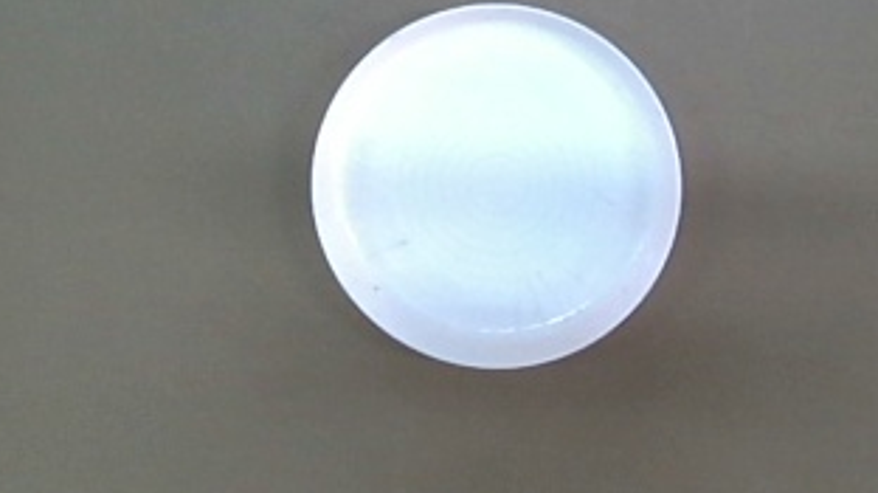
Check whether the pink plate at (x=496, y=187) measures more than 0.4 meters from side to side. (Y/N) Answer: N
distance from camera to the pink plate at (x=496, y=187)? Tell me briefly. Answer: The pink plate at (x=496, y=187) sits 55.2 centimeters from the camera.
